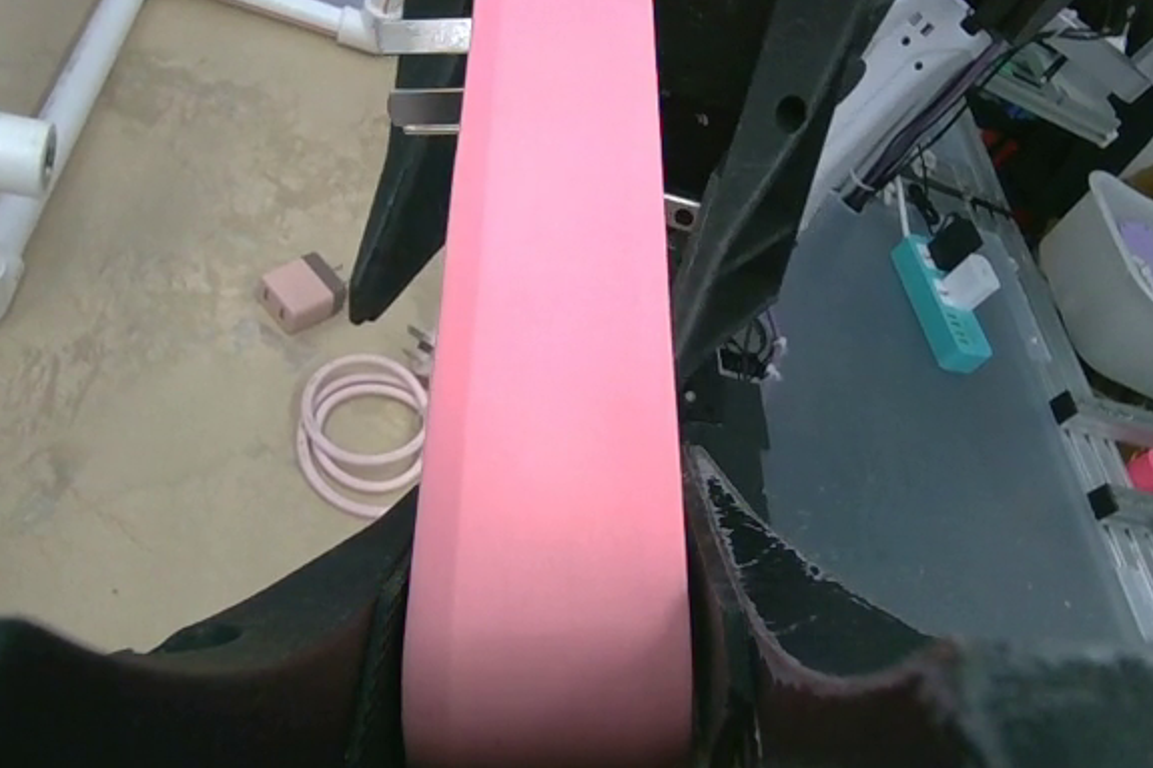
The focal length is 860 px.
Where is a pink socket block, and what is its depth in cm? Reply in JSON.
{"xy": [548, 640], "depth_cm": 9.2}
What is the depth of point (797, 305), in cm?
84.2
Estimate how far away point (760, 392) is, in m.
0.749
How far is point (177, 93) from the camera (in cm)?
66.5
